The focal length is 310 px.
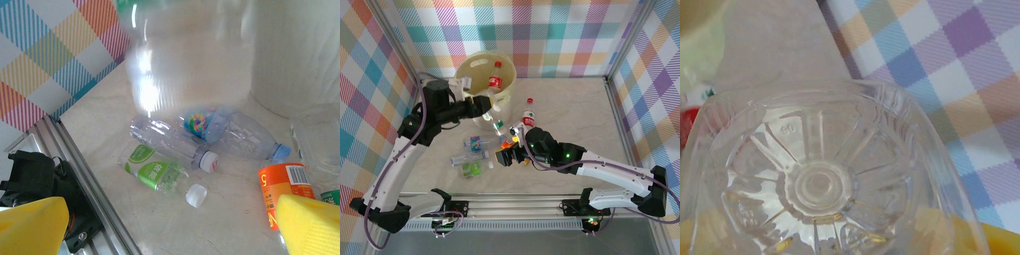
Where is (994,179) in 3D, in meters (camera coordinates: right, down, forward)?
(0.338, 0.121, 0.754)

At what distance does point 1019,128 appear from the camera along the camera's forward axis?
70.2 centimetres

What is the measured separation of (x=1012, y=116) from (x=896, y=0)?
0.405 meters

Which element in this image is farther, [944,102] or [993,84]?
[944,102]

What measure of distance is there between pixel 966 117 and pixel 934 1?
0.297 metres

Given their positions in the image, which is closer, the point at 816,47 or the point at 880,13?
the point at 816,47

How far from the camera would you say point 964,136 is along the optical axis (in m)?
0.773

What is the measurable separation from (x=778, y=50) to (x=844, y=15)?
326 mm

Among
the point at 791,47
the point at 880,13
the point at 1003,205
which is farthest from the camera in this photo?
the point at 880,13

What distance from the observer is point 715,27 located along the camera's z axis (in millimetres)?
195

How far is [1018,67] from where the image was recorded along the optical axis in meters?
0.679

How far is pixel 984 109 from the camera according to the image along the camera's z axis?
0.736 metres

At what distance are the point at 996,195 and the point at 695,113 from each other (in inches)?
26.90

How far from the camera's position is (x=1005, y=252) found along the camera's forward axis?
75 mm

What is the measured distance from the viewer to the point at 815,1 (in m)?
0.858

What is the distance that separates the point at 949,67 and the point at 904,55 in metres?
0.121

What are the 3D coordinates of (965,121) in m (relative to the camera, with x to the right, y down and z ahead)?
(0.279, -0.016, 0.765)

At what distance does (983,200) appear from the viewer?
30.59 inches

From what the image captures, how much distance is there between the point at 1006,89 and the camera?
70.1cm

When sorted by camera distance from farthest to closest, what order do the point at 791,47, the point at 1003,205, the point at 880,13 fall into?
the point at 880,13
the point at 1003,205
the point at 791,47

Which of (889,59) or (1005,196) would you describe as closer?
(1005,196)

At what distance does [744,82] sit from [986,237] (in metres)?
0.550

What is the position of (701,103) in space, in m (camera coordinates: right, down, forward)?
(-0.210, -0.034, 0.413)
